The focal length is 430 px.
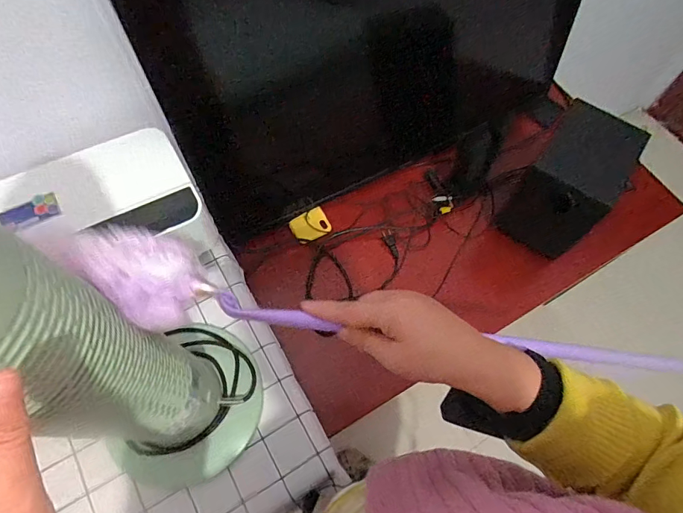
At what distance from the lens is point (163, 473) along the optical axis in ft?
1.947

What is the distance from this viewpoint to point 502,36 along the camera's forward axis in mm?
874

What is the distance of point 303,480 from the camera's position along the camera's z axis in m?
0.597

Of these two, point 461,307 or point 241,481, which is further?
point 461,307

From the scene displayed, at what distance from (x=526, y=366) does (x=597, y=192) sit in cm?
65.5

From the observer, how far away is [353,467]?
1.299 metres

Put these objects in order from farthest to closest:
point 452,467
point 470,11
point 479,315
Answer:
point 479,315 → point 470,11 → point 452,467

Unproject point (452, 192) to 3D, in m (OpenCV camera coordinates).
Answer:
(0.256, -0.148, 0.973)

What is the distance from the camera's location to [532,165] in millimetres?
907

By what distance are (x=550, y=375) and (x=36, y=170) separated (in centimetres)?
71.9

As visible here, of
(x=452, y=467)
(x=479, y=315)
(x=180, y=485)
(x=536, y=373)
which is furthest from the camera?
(x=479, y=315)

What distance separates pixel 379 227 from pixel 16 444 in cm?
79.3

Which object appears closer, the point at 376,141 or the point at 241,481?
the point at 241,481

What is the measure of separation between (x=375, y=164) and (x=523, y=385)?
76.7cm

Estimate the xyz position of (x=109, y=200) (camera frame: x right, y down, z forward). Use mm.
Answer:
(-331, -81, 618)

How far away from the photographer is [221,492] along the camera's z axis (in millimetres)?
589

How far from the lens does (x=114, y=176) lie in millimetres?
639

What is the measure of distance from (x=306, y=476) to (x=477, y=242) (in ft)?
2.014

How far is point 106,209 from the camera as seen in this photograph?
61.4cm

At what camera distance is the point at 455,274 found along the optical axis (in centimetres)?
98.1

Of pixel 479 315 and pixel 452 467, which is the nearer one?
pixel 452 467

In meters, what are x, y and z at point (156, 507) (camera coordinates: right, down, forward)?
(-0.250, 0.341, 0.580)

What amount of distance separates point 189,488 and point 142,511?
6.5cm
